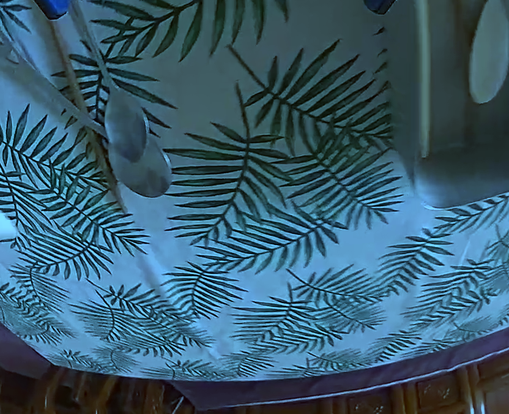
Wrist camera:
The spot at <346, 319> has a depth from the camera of 16.4 in.
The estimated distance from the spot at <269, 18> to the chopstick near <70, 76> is 5.0 in.
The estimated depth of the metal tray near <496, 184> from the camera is 8.2 in.
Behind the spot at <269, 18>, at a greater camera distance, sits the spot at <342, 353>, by 12.5 in.
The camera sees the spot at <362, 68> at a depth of 7.9 in.
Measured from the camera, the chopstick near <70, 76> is 7.9 in away.
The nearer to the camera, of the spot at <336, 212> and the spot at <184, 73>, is the spot at <184, 73>.
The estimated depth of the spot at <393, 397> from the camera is 40.6 in.
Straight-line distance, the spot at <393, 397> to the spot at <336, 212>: 41.0 in.
